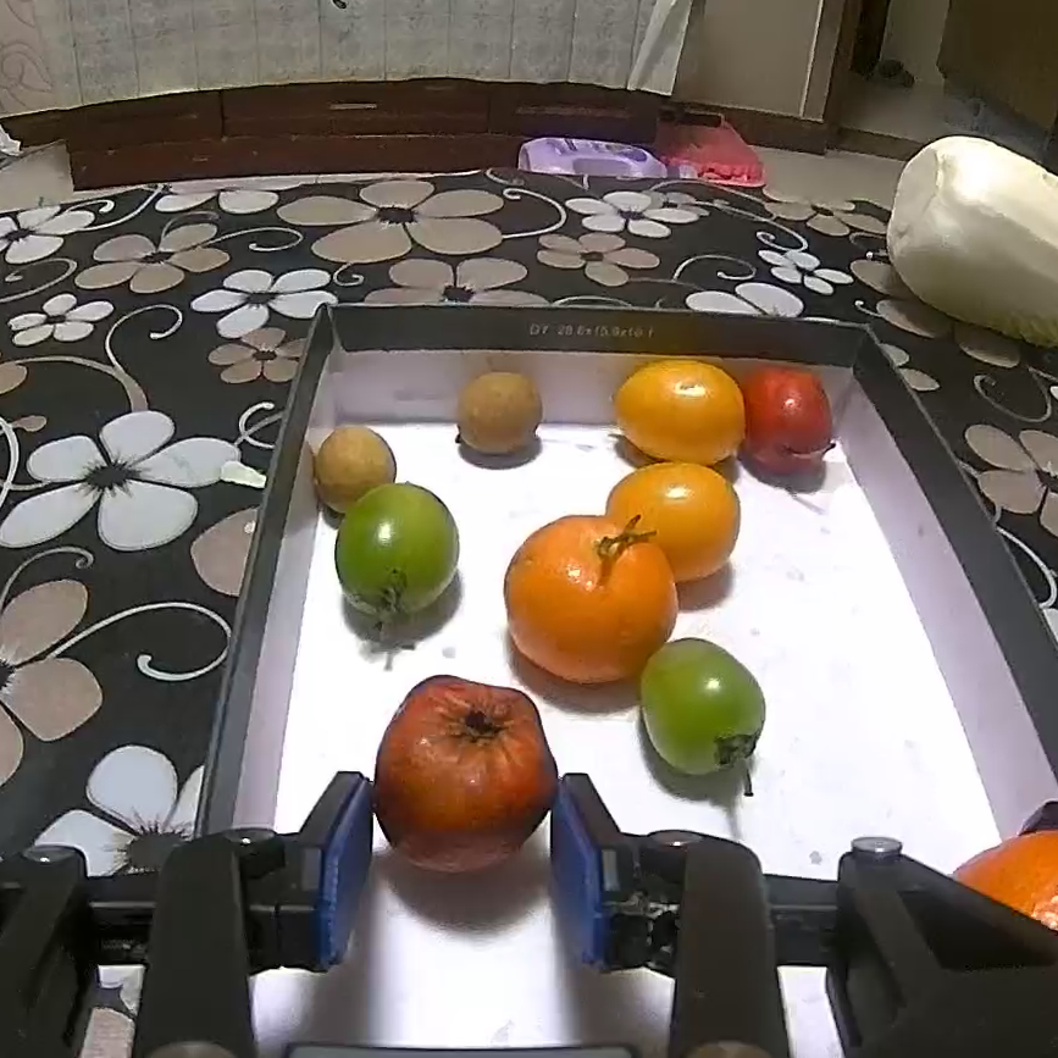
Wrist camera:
Query: If the photo were rotated 90 degrees counterclockwise, would the dark red fruit at <463, 788> appear above or below the napa cabbage?
Result: below
Query: A vertical partition drawn in the image halfway between the napa cabbage and the dark red fruit at <463, 788> splits the picture in two. Which part holds the dark red fruit at <463, 788>: right or left?
Result: left
Query: If a sensor reports each object's distance from the lens in meters, which reading would be lower, the napa cabbage or the dark red fruit at <463, 788>?
Result: the dark red fruit
Query: A robot must accept the correct claim about distance to the camera. Which does it accept: the dark red fruit at <463, 788> is nearer or the napa cabbage is nearer?
Result: the dark red fruit is nearer
